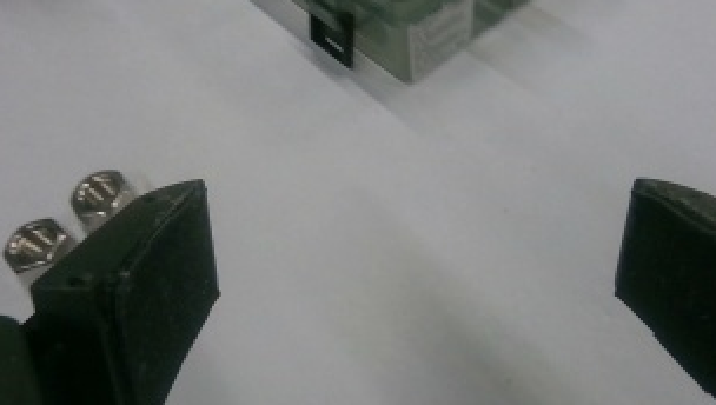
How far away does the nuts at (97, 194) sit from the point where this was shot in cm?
19.2

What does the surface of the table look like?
It is plain, pale and smooth-looking, with soft shadows on it.

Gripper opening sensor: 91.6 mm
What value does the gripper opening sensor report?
91.6 mm

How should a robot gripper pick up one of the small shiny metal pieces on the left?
Grip it across two opposite flat sides so it doesn't slip or roll.

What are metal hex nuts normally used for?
They are threaded onto bolts to fasten parts together.

